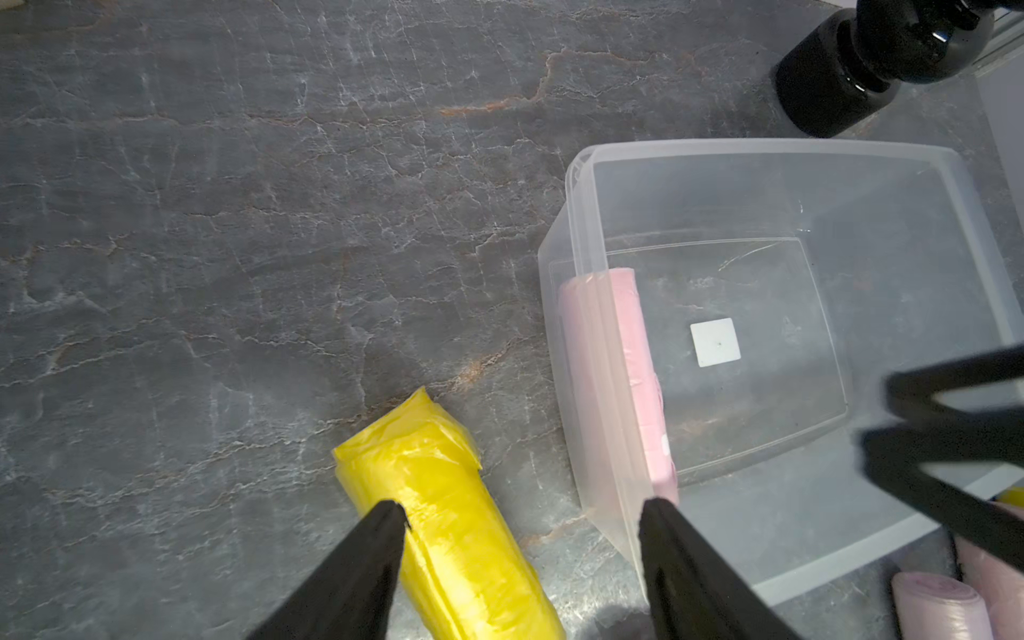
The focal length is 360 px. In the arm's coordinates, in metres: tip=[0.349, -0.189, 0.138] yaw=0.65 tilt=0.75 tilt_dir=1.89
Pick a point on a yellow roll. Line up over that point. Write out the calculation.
Yellow roll: at (442, 498)
Where the gripper would land: (464, 467)
Error right in the picture: about -0.010 m
Error up in the picture: about -0.011 m
Picture right, in the arm's axes = (cos(yaw), sin(yaw)) = (cos(0.65), sin(0.65)) = (0.796, 0.605)
Picture up, in the arm's axes = (-sin(yaw), cos(yaw)) = (-0.605, 0.796)
Move = error right * picture right + error up * picture up = -0.010 * (0.796, 0.605) + (-0.011) * (-0.605, 0.796) = (-0.001, -0.015) m
Goal = tip + move = (0.349, -0.189) + (-0.001, -0.015) = (0.348, -0.204) m
Distance to move = sqrt((-0.001)^2 + (-0.015)^2) = 0.015 m
Already lined up (within 0.02 m)? 0.015 < 0.02, so yes
